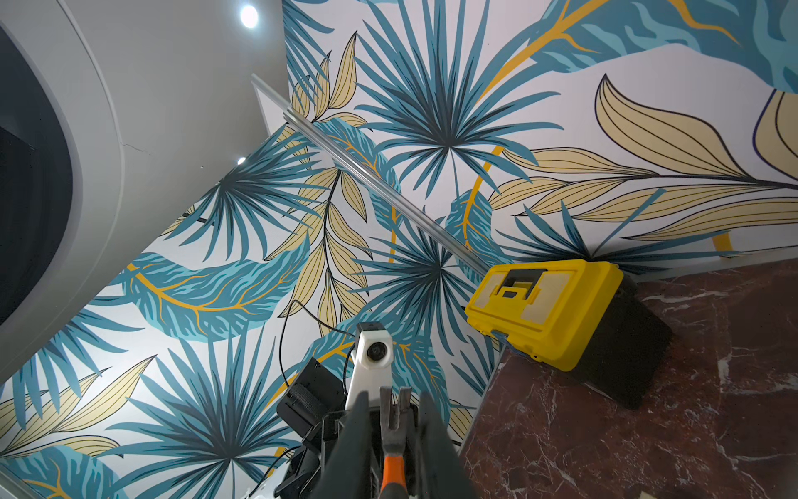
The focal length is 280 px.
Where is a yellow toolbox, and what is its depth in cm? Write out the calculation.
Pixel: (561, 310)
Endpoints: (548, 364), (600, 261)
Size in pixels = √((600 - 548)² + (364 - 261)²) = 115 px
Physical size ≈ 16.9 cm
Distance = focal length · physical size / size in pixels = 280 · 16.9 / 115 = 41.1 cm
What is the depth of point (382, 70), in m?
0.60
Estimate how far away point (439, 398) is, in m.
0.81
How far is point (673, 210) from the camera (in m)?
0.46
